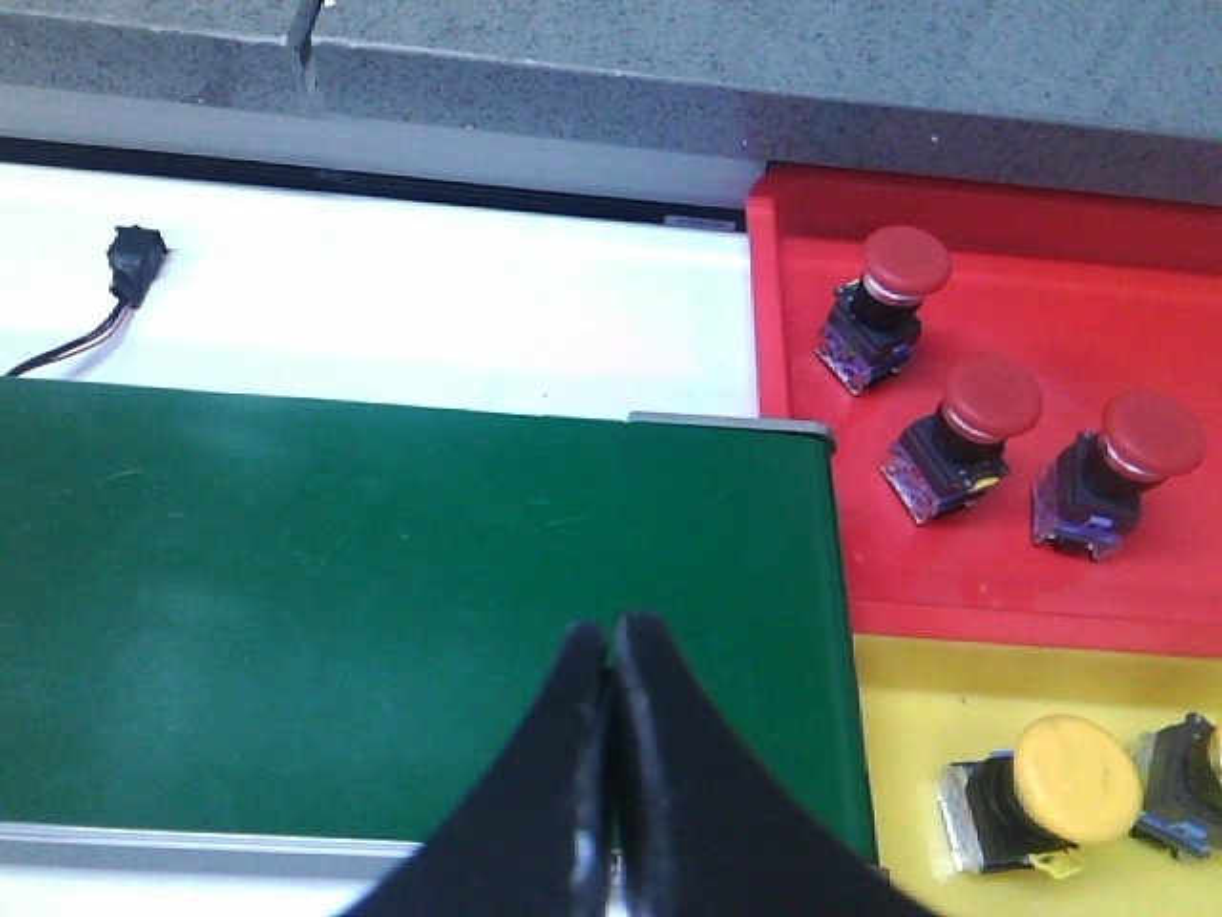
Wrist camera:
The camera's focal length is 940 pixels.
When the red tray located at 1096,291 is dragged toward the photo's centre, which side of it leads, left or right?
left
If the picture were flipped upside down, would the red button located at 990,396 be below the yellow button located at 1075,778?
yes
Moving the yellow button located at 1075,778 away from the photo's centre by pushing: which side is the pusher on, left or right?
left
